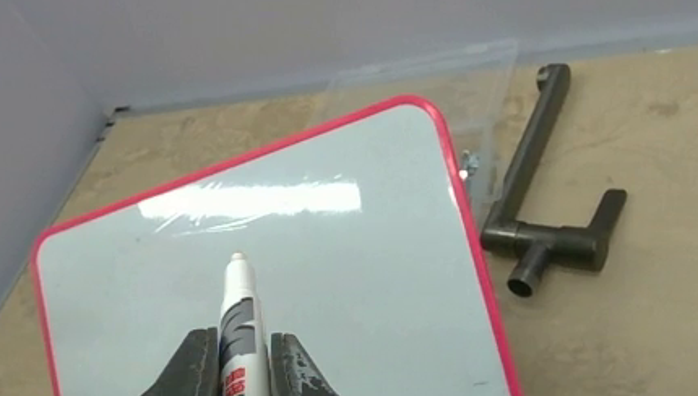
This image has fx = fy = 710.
### Is the marker near 236,390 out past 3 in from the camera?
A) No
B) Yes
B)

### Check: the spot at 575,23 nearer than 50 in to camera?
A) No
B) Yes
B)

### How far from the camera would you say the spot at 606,215 is?
A) 9.9 in
B) 21.4 in
B)

### Find the depth of the spot at 333,146.
A) 97.4 in
B) 31.6 in
C) 18.0 in
D) 55.5 in
C)

